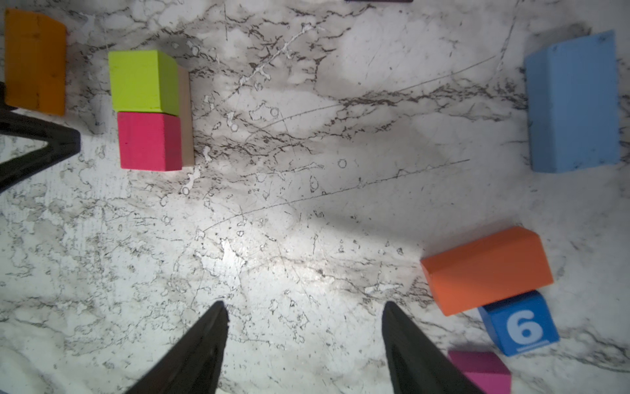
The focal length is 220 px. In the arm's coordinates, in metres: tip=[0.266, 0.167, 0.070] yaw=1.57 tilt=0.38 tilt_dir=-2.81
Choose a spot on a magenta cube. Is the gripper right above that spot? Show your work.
Magenta cube: at (482, 365)
Going straight down, the gripper lands at: (314, 258)
Gap right in the image: about 0.108 m
Gap up in the image: about -0.059 m
Image right, in the arm's axes = (cos(yaw), sin(yaw)) = (cos(1.57), sin(1.57)) = (0.001, 1.000)
Image up, in the arm's axes = (-sin(yaw), cos(yaw)) = (-1.000, 0.001)
Move = gap right * image right + gap up * image up = 0.108 * (0.001, 1.000) + (-0.059) * (-1.000, 0.001) = (0.059, 0.108) m
New position = tip + move = (0.266, 0.167) + (0.059, 0.108) = (0.325, 0.275) m
Distance to move = sqrt(0.059^2 + 0.108^2) = 0.123 m
Lined up (within 0.02 m)? 0.123 >= 0.02, so no
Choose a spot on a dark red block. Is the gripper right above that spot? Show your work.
Dark red block: at (149, 133)
Going straight down, the gripper lands at: (314, 258)
Gap right in the image: about -0.090 m
Gap up in the image: about 0.076 m
Image right, in the arm's axes = (cos(yaw), sin(yaw)) = (cos(1.57), sin(1.57)) = (0.001, 1.000)
Image up, in the arm's axes = (-sin(yaw), cos(yaw)) = (-1.000, 0.001)
Move = gap right * image right + gap up * image up = -0.090 * (0.001, 1.000) + 0.076 * (-1.000, 0.001) = (-0.076, -0.090) m
New position = tip + move = (0.266, 0.167) + (-0.076, -0.090) = (0.190, 0.077) m
Distance to move = sqrt((-0.076)^2 + (-0.090)^2) = 0.118 m
Lined up (within 0.02 m)? 0.118 >= 0.02, so no
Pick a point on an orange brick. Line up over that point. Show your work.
Orange brick: at (486, 271)
Going straight down, the gripper lands at: (314, 258)
Gap right in the image: about 0.100 m
Gap up in the image: about 0.003 m
Image right, in the arm's axes = (cos(yaw), sin(yaw)) = (cos(1.57), sin(1.57)) = (0.001, 1.000)
Image up, in the arm's axes = (-sin(yaw), cos(yaw)) = (-1.000, 0.001)
Move = gap right * image right + gap up * image up = 0.100 * (0.001, 1.000) + 0.003 * (-1.000, 0.001) = (-0.003, 0.100) m
New position = tip + move = (0.266, 0.167) + (-0.003, 0.100) = (0.263, 0.267) m
Distance to move = sqrt((-0.003)^2 + 0.100^2) = 0.100 m
Lined up to begin with (within 0.02 m)? 0.100 >= 0.02, so no
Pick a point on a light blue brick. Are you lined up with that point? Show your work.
Light blue brick: at (565, 104)
Going straight down, the gripper lands at: (314, 258)
Gap right in the image: about 0.127 m
Gap up in the image: about 0.088 m
Image right, in the arm's axes = (cos(yaw), sin(yaw)) = (cos(1.57), sin(1.57)) = (0.001, 1.000)
Image up, in the arm's axes = (-sin(yaw), cos(yaw)) = (-1.000, 0.001)
Move = gap right * image right + gap up * image up = 0.127 * (0.001, 1.000) + 0.088 * (-1.000, 0.001) = (-0.088, 0.127) m
New position = tip + move = (0.266, 0.167) + (-0.088, 0.127) = (0.178, 0.294) m
Distance to move = sqrt((-0.088)^2 + 0.127^2) = 0.155 m
Lined up (within 0.02 m)? 0.155 >= 0.02, so no
